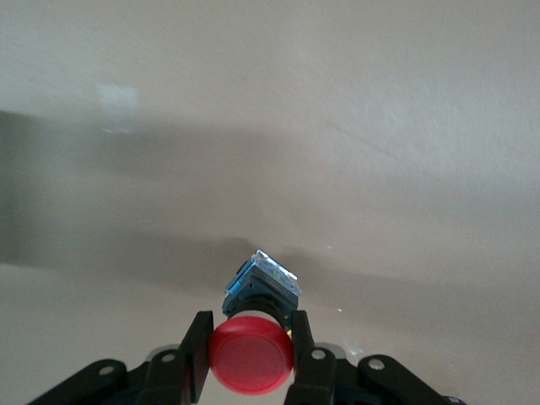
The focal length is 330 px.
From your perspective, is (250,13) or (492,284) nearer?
(250,13)

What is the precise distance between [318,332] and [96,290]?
0.175 m

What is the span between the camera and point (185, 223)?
237 mm

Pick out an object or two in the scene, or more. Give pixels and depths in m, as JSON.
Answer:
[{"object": "red button", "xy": [251, 354], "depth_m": 0.136}]

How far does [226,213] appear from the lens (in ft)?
0.771

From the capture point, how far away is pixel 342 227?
236 millimetres

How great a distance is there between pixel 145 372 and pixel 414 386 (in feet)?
0.292

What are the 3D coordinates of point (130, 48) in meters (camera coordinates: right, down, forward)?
(-0.092, -0.103, 0.211)

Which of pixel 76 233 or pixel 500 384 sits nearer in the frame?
pixel 76 233

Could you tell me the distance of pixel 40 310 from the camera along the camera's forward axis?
0.255 metres

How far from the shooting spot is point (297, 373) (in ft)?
0.344

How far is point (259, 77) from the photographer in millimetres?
214

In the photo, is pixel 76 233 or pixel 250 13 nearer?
pixel 250 13

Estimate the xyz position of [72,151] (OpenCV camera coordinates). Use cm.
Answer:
(-14.0, -3.8, 22.7)

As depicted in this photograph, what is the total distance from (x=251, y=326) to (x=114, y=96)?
0.178 metres

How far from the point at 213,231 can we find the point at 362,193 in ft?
0.362

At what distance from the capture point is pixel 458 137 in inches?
8.66

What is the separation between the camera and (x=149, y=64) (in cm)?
21.3
